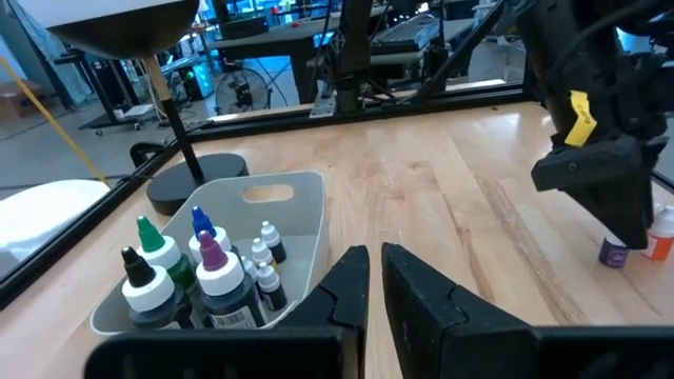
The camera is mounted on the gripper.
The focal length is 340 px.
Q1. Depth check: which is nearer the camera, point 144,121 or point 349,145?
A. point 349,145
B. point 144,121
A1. A. point 349,145

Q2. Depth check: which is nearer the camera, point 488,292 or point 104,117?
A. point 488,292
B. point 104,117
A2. A. point 488,292

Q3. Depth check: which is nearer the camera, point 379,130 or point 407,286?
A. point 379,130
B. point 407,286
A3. B. point 407,286

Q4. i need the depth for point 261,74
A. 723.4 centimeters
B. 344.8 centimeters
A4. B. 344.8 centimeters

